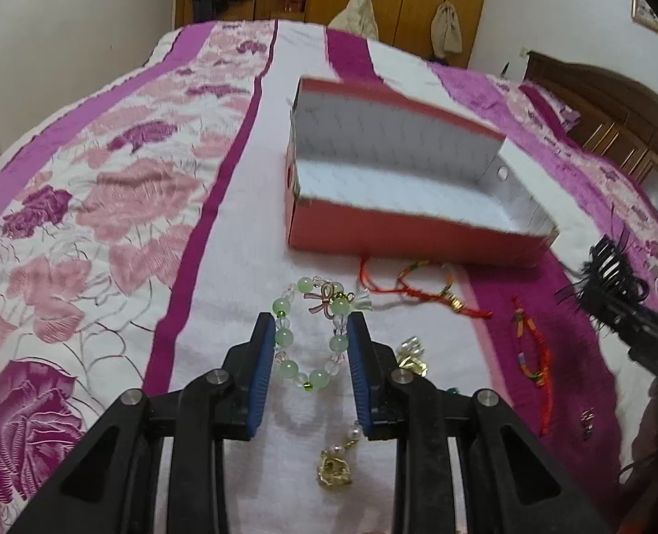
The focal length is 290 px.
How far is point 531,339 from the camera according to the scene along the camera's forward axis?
190 mm

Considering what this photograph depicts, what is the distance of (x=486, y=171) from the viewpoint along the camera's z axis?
0.345 metres

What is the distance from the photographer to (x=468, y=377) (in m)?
0.161

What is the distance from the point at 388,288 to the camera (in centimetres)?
19.7

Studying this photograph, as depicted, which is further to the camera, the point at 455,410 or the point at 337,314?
the point at 337,314

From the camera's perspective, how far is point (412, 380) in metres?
0.072

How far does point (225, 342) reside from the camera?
148mm

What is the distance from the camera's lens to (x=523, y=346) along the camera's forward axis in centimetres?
18.5

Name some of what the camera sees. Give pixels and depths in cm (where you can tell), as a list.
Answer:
- red cord bracelet (410, 288)
- open pink box (406, 235): 19.9 cm
- multicoloured cord (532, 355)

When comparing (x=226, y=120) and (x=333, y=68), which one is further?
(x=333, y=68)

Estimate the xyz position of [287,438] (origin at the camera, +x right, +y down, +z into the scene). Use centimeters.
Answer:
(-1.9, 8.5, 12.2)

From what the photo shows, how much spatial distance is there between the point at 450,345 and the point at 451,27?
2.867 metres

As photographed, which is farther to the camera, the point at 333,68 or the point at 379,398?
the point at 333,68

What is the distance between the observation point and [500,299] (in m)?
0.215

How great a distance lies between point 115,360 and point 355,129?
0.310m

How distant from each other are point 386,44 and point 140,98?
2450 millimetres

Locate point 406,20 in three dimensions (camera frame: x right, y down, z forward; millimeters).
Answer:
(741, -2139, 1762)

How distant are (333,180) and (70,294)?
0.820 feet
